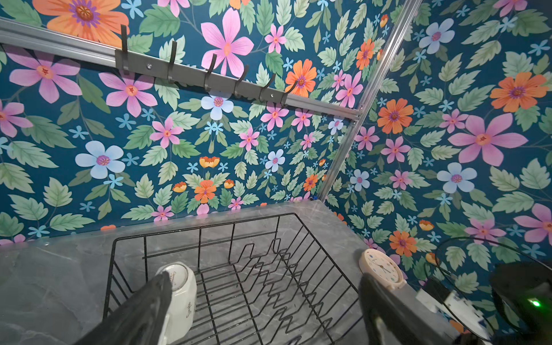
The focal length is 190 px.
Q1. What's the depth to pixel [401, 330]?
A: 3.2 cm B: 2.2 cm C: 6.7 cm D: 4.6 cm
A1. C: 6.7 cm

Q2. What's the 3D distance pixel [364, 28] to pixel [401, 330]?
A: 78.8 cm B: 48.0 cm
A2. A: 78.8 cm

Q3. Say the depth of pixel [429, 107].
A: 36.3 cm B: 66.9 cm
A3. B: 66.9 cm

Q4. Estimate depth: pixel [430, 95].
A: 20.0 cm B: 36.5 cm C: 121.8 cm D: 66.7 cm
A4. D: 66.7 cm

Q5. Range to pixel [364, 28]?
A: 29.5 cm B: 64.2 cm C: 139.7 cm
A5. B: 64.2 cm

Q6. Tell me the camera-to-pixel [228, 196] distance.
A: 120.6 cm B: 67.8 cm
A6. B: 67.8 cm

